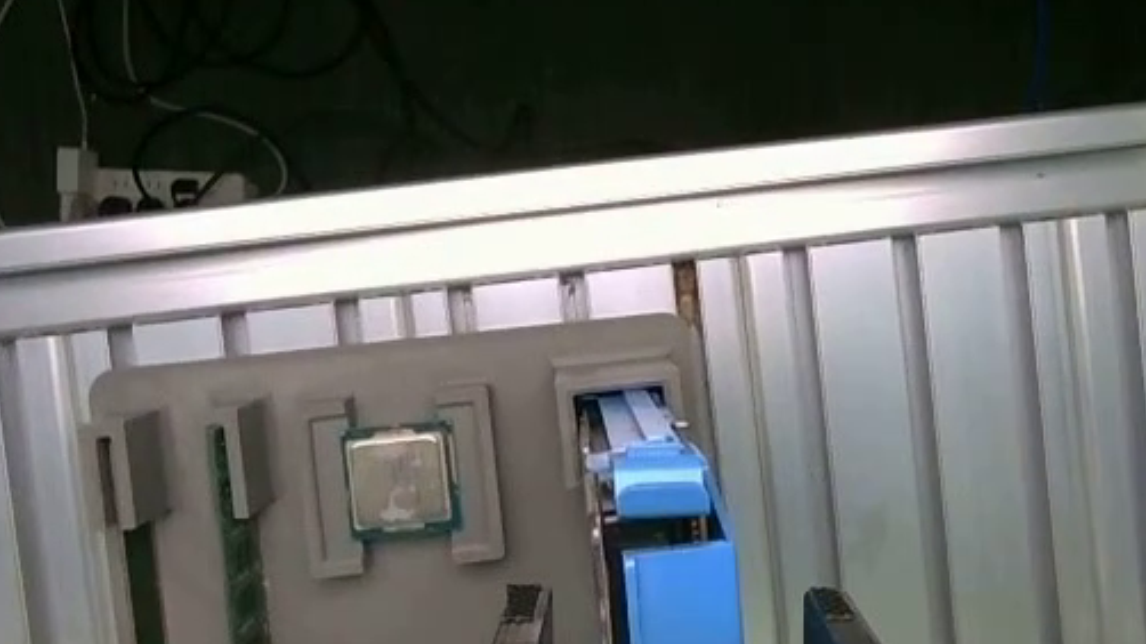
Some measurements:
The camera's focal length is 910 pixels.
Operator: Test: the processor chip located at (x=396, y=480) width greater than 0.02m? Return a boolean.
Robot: true
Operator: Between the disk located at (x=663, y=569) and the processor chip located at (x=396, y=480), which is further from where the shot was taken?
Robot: the processor chip
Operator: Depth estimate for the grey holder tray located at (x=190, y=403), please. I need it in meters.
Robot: approximately 0.306m
